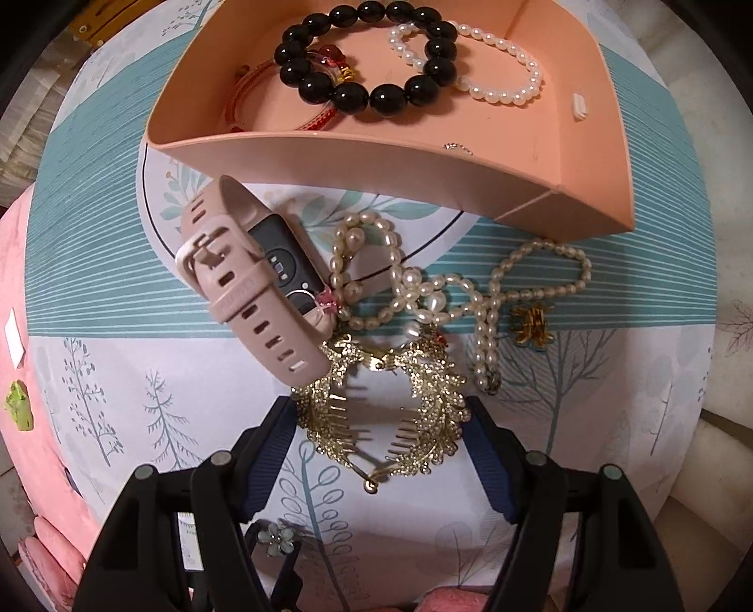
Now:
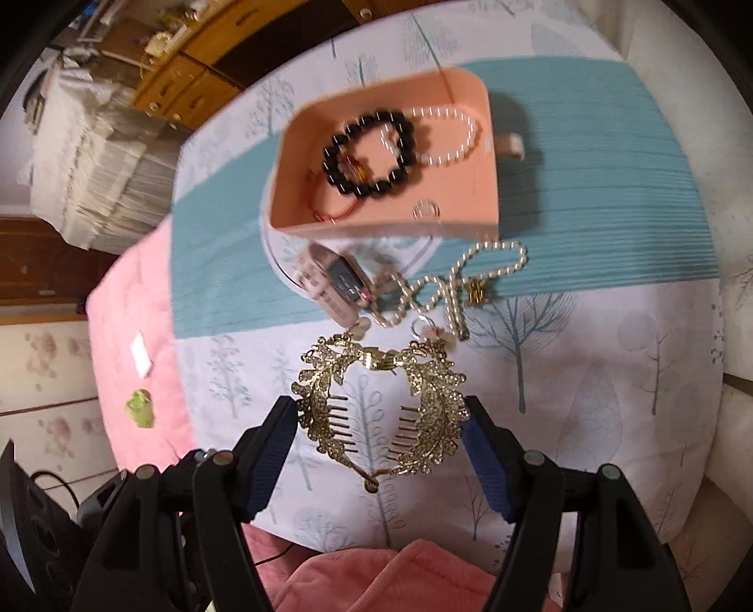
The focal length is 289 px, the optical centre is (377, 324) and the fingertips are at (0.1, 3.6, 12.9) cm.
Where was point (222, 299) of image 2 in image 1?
[73, 282]
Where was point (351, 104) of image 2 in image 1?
out of view
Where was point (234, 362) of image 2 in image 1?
[92, 386]
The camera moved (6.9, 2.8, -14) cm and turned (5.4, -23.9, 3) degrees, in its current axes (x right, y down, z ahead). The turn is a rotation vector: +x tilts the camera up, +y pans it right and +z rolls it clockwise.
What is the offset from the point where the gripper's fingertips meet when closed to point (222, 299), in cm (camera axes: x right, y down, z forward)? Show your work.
Match in image 1: (73, 282)
Lens distortion: too large to triangulate
Estimated depth: about 31.1 cm
Right of the camera: about -18.6 cm
Down from the camera: about -3.0 cm
From the fingertips = (right, down, depth) - fingertips = (-18.6, -3.0, 31.1) - (0.1, 3.6, 12.9) = (-18.7, -6.6, 18.2) cm
If I closed now, would that point be between the fingertips? no
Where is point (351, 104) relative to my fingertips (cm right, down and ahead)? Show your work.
Match in image 1: out of view, so can't triangulate
Estimated depth: about 20.1 cm
Right of the camera: about -2.3 cm
Down from the camera: about -19.5 cm
From the fingertips = (right, down, depth) - fingertips = (-2.3, -19.5, 20.1) - (0.1, 3.6, 12.9) = (-2.4, -23.1, 7.2) cm
If I closed now, would that point be between the fingertips? no
